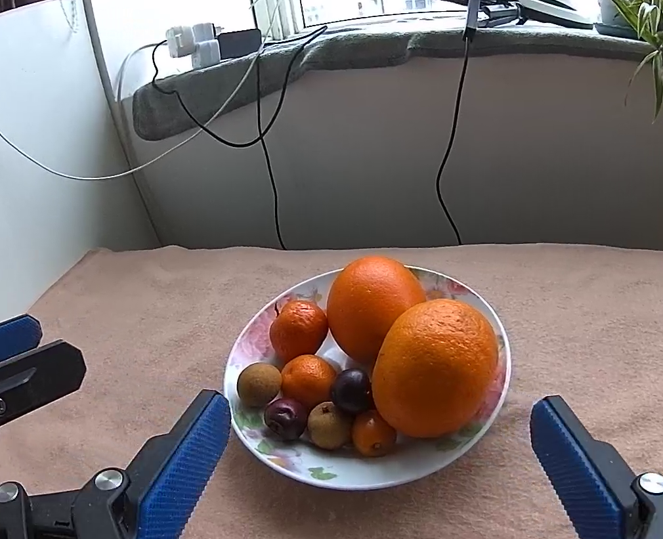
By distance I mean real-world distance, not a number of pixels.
The straight-line distance between the spot at x=285, y=307 and the spot at x=110, y=45 is five hundred sixty-five millimetres.
The spot at x=388, y=522 lies at roughly one hundred seventy-seven millimetres from the camera.
Measured from the camera, the spot at x=140, y=503 is sixty-five millimetres away.
The spot at x=69, y=340 is at a depth of three hundred seventy-two millimetres.
In the comparison between the spot at x=110, y=45 and the spot at x=100, y=292, the closer to the camera is the spot at x=100, y=292.
The difference in camera distance, the spot at x=657, y=247 minus the spot at x=285, y=307, is one hundred sixty-three millimetres.
